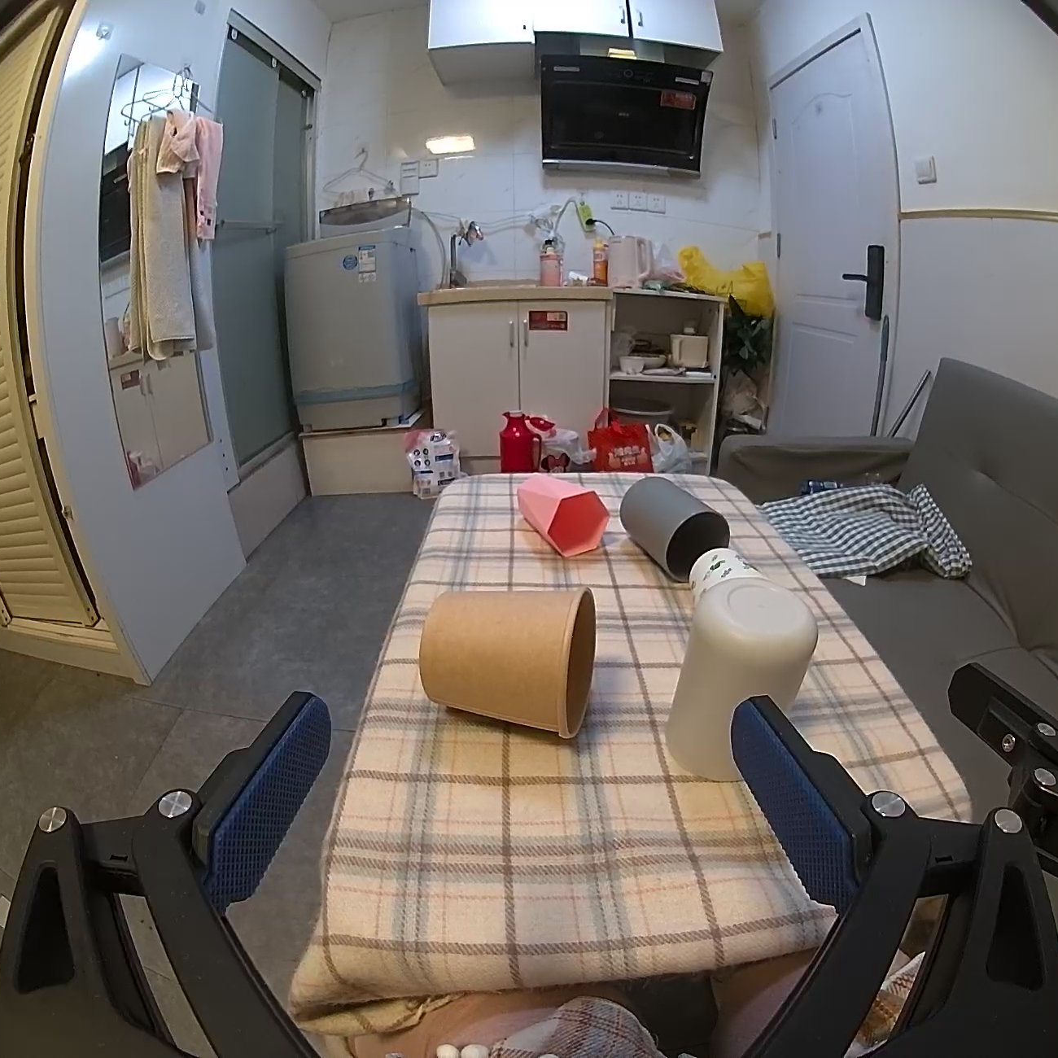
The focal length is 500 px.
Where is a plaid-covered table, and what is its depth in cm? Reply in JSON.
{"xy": [548, 855], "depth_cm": 22.2}
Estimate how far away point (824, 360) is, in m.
1.583
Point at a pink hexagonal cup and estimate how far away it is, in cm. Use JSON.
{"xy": [565, 513], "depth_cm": 47.1}
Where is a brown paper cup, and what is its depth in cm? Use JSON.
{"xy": [508, 657], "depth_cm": 26.3}
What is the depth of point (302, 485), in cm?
198.9
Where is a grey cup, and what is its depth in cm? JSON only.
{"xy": [671, 530], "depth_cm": 42.1}
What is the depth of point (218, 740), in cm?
86.7
